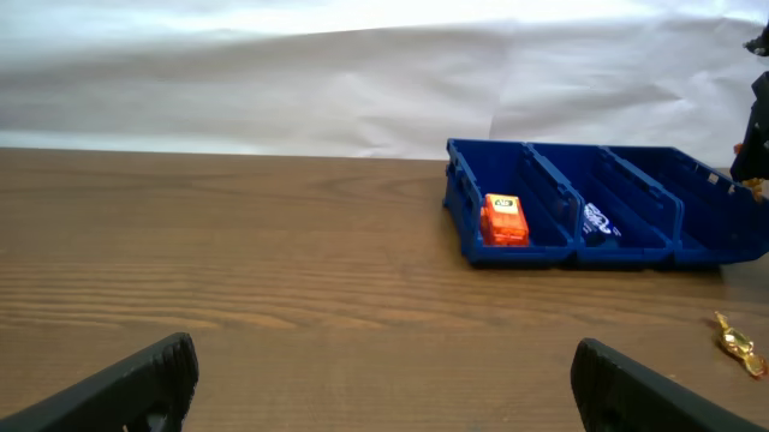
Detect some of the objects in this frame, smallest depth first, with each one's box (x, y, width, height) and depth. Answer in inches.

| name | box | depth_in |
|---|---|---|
| gold wrapped candy | [715, 312, 54, 66] | 12.4 |
| orange snack package | [481, 193, 48, 53] | 15.4 |
| blue plastic bin | [443, 139, 139, 126] | 15.7 |
| blue plastic bin | [532, 143, 149, 123] | 15.9 |
| dark blue snack package | [583, 203, 38, 44] | 16.2 |
| blue plastic bin | [610, 146, 159, 120] | 16.6 |

